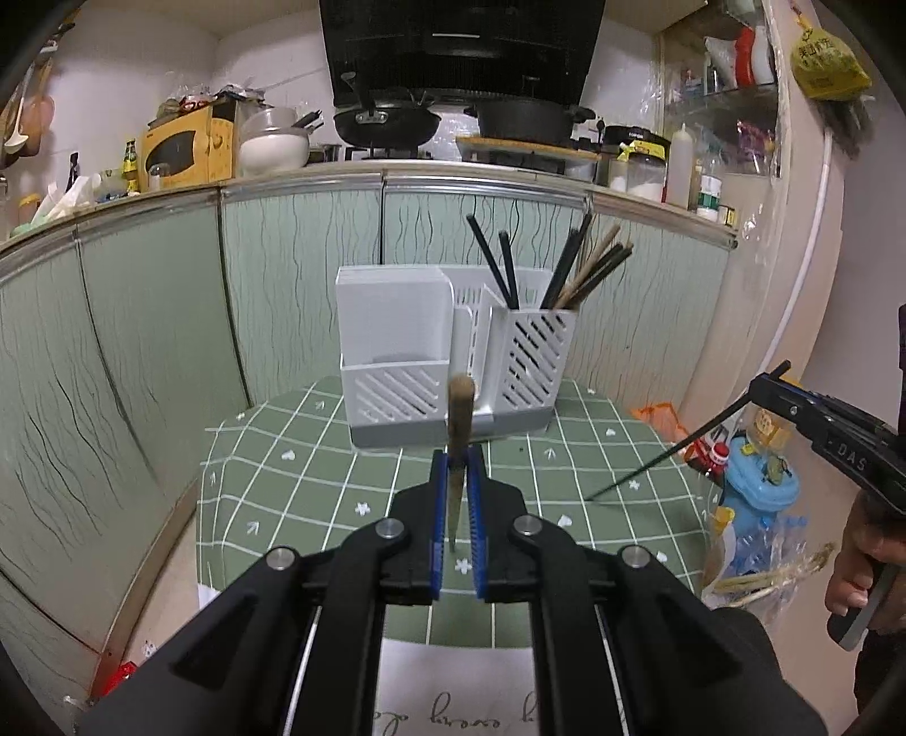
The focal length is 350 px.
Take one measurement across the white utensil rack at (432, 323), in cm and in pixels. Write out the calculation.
Physical size ~ 23.5 cm
Opposite edges: (341, 358), (569, 348)
Size in pixels = sqrt((569 - 341)**2 + (358 - 348)**2) = 228 px
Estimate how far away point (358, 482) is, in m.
0.330
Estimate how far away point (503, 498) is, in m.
0.092
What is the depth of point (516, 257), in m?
0.730
